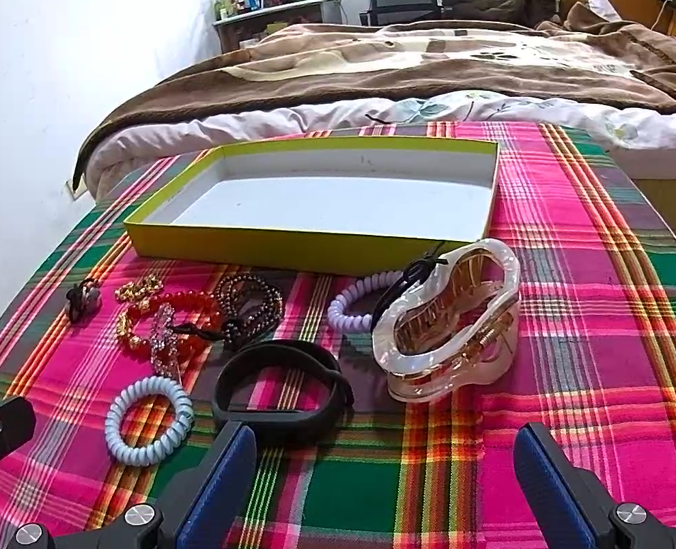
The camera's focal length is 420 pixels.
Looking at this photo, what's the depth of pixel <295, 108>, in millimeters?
Roughly 773 millimeters.

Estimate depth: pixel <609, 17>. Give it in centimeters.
Roughly 142.0 centimeters.

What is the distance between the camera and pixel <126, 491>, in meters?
Roughly 0.164 meters.

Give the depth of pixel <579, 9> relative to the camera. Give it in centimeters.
Roughly 147.1 centimeters.

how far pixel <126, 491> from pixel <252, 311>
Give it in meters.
Roughly 0.125 meters.

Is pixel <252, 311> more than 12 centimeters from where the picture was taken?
Yes.

